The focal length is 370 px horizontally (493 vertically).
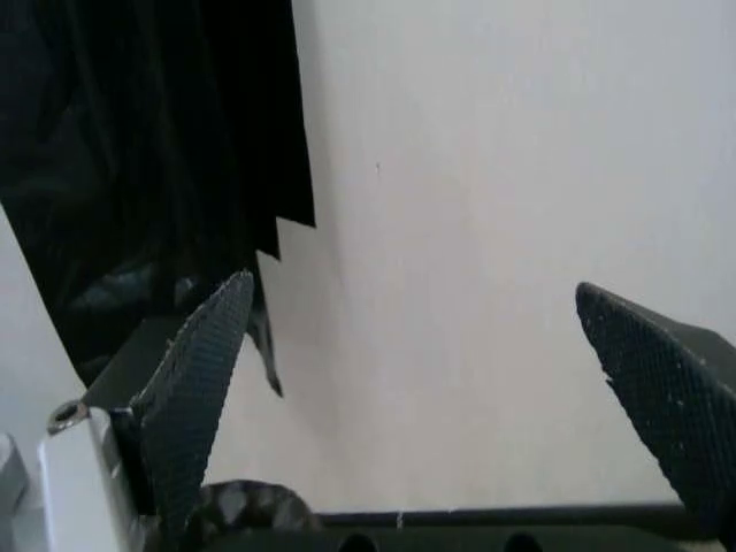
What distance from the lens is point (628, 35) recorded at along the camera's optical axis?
0.345 meters

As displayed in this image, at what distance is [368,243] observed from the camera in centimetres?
43.1

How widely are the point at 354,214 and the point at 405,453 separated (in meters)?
0.267

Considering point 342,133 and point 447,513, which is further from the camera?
point 447,513

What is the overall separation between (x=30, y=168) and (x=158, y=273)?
0.136 meters

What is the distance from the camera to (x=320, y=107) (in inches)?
15.31

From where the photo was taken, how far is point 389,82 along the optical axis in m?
0.374

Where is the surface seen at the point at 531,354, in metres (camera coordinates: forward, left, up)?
(0.459, -0.206, -0.069)

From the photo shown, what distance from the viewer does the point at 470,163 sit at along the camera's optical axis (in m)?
0.393

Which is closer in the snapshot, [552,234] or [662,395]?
[662,395]

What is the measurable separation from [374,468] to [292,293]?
0.750 feet

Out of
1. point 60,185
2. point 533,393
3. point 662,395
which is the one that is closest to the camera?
point 662,395

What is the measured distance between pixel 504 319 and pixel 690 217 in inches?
8.15

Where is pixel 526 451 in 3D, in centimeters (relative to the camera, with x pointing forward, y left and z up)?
(50.5, -21.9, -17.5)

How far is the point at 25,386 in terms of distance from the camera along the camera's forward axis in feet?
1.756

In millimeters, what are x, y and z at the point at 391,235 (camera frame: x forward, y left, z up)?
(426, -30, 39)

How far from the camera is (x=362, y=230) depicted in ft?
1.402

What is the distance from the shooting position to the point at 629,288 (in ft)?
1.388

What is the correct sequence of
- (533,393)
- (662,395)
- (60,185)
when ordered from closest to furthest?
(662,395)
(60,185)
(533,393)

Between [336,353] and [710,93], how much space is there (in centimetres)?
44.2

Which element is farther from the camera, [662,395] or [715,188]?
[715,188]

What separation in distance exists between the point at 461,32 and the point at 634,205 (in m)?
0.231

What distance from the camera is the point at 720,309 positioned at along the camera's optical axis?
422 mm
